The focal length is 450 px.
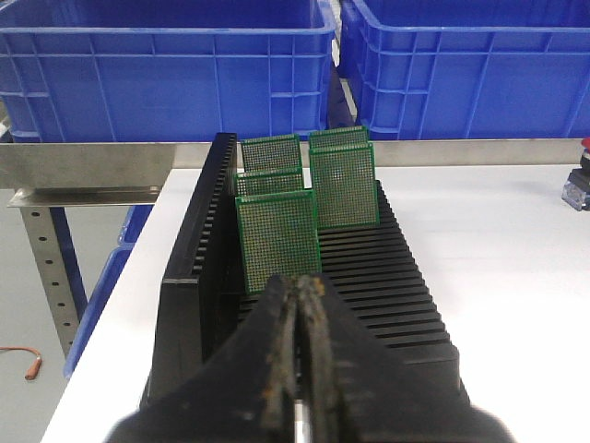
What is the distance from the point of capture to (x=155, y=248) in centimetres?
44.2

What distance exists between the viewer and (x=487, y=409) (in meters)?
0.288

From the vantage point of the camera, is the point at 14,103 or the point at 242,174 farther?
the point at 14,103

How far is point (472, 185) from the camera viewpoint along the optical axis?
1.886 ft

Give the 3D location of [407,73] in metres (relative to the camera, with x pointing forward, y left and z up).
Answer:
(0.560, -0.138, 0.157)

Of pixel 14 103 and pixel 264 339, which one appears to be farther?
pixel 14 103

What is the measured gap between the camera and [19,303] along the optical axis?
149.0cm

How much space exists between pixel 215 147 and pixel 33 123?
0.963 ft

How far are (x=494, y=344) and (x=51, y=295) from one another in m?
0.798

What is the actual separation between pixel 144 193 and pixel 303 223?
14.41 inches

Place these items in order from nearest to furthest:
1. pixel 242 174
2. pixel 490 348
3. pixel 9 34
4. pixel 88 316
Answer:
pixel 490 348
pixel 242 174
pixel 9 34
pixel 88 316

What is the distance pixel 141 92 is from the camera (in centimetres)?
55.7

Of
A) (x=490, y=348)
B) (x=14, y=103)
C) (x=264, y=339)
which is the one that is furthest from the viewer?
(x=14, y=103)

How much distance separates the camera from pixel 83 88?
21.64 inches

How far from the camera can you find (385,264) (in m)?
0.364

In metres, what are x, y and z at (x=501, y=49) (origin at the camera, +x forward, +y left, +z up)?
(0.549, -0.248, 0.182)

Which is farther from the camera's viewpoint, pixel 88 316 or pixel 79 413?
pixel 88 316

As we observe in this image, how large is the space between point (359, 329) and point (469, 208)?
18.69 inches

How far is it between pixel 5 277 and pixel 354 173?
5.355 feet

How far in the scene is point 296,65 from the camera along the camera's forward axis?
545 mm

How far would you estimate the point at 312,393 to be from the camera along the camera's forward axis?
0.089 metres

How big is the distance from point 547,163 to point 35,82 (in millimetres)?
671

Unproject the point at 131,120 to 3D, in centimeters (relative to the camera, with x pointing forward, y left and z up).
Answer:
(57.9, 21.0, 10.3)
